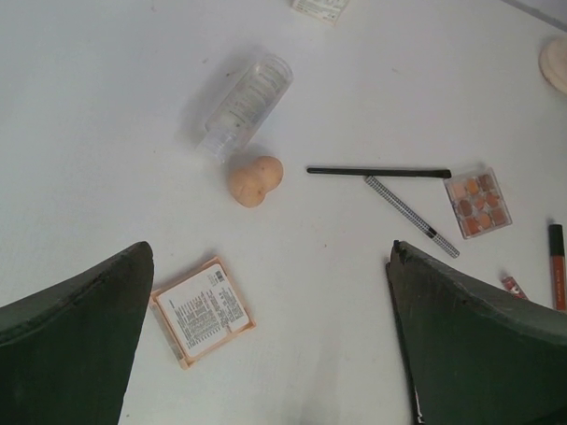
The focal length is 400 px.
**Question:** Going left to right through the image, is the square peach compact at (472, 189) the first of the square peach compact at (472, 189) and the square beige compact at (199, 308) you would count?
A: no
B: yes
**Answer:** A

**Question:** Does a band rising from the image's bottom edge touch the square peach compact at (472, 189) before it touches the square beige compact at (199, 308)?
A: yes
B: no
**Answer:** B

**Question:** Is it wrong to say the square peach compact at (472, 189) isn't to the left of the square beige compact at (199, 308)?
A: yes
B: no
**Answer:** B

